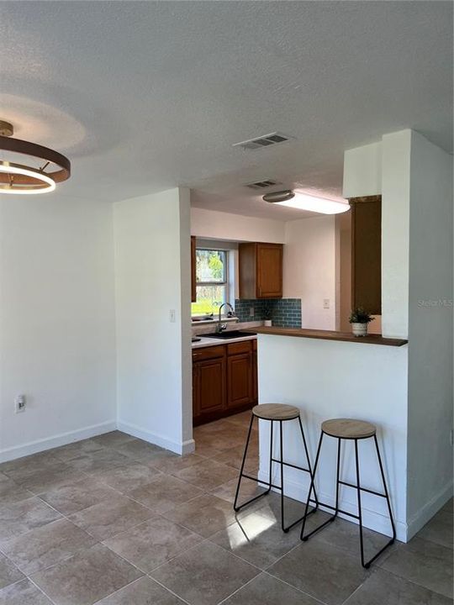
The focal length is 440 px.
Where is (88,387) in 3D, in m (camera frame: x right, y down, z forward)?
(-1.38, 0.85, 4.34)

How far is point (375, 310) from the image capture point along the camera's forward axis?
9.43 ft

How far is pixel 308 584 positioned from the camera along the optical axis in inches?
84.6

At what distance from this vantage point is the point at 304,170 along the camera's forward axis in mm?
3324

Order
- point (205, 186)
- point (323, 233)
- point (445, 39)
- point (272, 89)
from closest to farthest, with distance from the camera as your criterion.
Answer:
point (445, 39) → point (272, 89) → point (205, 186) → point (323, 233)

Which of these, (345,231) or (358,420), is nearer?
(358,420)

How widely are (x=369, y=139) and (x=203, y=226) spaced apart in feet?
8.40

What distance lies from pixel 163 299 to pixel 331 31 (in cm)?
279

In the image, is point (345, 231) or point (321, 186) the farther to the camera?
point (345, 231)

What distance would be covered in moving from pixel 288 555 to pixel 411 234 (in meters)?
1.91

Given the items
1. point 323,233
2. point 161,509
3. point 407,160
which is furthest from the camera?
point 323,233

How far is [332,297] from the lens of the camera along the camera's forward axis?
543 centimetres

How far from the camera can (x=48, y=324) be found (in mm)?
4020

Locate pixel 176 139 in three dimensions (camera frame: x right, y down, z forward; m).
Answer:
(-0.30, -0.96, 2.56)

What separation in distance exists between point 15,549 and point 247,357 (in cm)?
312

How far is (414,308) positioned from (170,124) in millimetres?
1733

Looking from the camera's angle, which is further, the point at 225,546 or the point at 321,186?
the point at 321,186

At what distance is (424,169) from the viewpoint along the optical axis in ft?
8.64

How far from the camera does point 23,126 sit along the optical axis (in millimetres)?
2309

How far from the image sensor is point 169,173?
331 cm

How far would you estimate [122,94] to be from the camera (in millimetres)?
1965

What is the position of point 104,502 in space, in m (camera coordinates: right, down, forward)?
(-0.85, 1.39, 3.02)

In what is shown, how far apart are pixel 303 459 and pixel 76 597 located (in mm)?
1582
